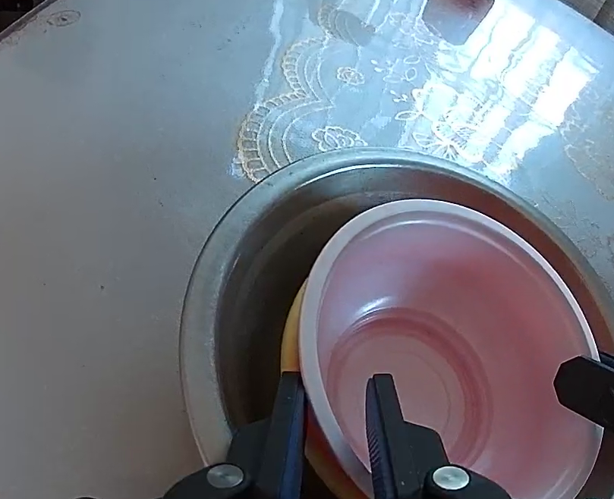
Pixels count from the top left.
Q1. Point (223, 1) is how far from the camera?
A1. The camera is 13.3 inches from point (223, 1).

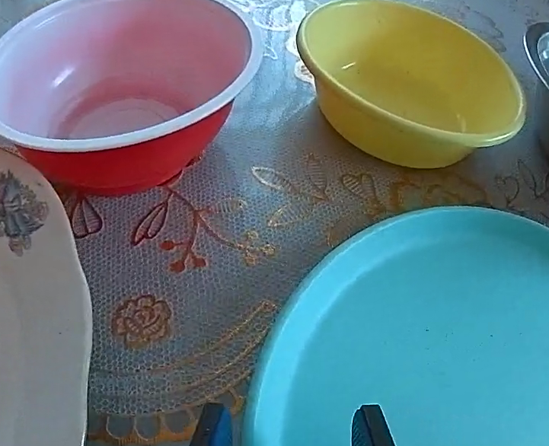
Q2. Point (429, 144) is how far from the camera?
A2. The camera is 7.1 inches from point (429, 144).

